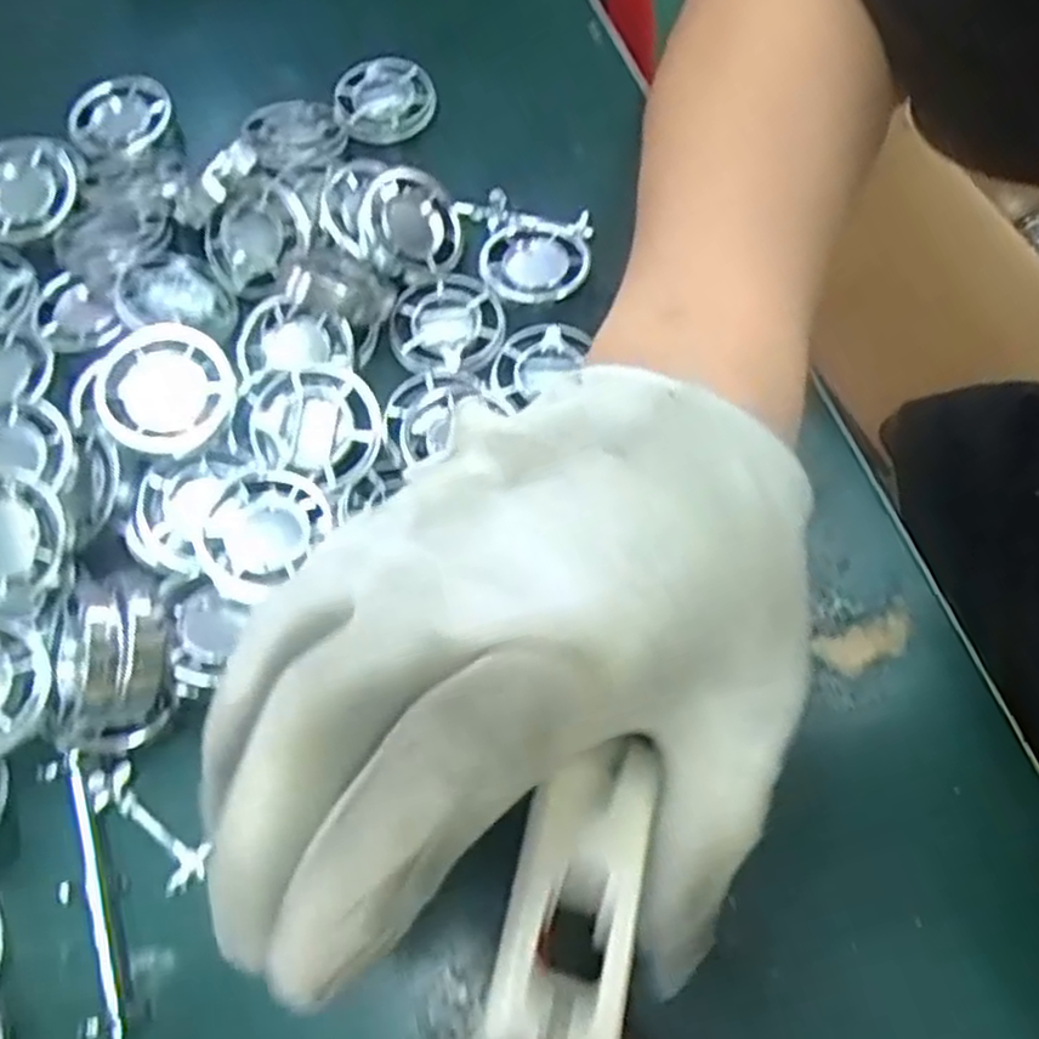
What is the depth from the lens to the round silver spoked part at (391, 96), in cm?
36.4
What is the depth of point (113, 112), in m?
0.35
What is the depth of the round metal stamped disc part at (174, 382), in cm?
27.1
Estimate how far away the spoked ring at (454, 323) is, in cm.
31.3
